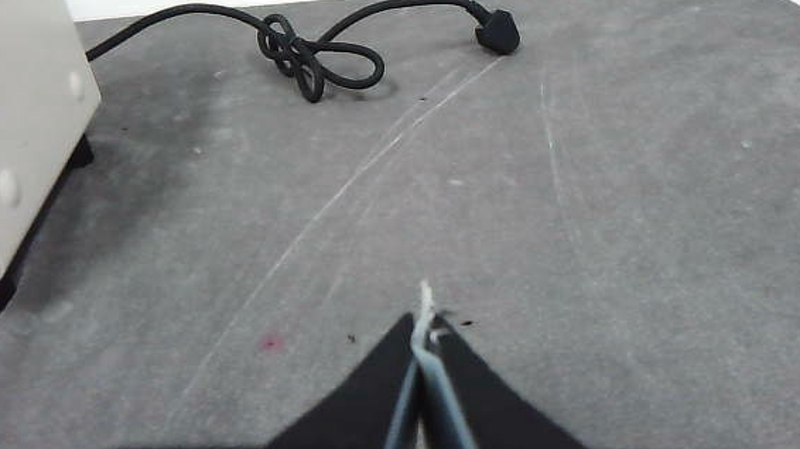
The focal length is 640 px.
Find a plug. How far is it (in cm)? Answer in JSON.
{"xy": [496, 30], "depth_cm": 52.8}
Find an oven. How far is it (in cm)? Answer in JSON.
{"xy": [10, 81], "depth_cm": 31.5}
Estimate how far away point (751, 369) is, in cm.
25.7
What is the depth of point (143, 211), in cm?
37.2
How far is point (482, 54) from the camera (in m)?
0.542
